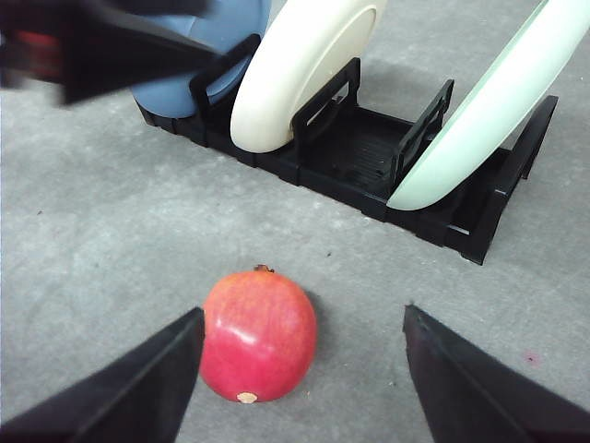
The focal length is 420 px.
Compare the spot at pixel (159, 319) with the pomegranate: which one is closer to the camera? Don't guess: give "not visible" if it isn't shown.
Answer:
the pomegranate
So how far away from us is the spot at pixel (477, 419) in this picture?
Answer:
3.2 inches
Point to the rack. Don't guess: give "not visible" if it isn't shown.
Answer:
(369, 156)
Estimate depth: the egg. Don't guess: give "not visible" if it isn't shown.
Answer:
not visible
